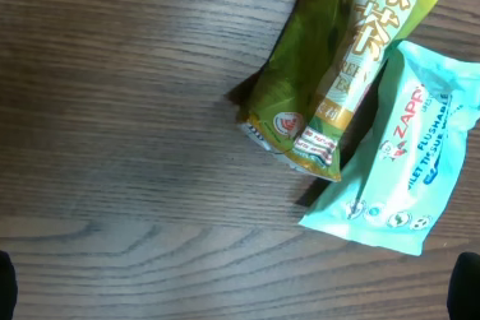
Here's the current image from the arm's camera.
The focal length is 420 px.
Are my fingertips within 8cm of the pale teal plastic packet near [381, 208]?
No
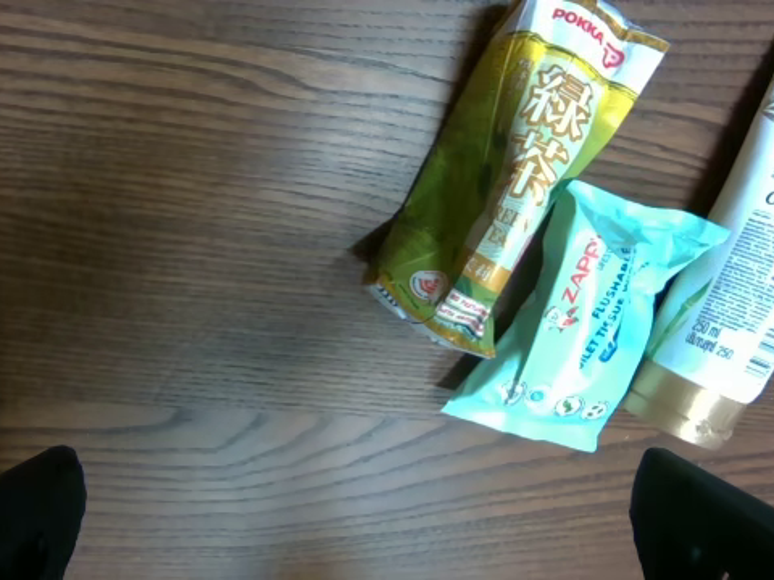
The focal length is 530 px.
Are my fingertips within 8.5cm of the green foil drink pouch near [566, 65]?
No
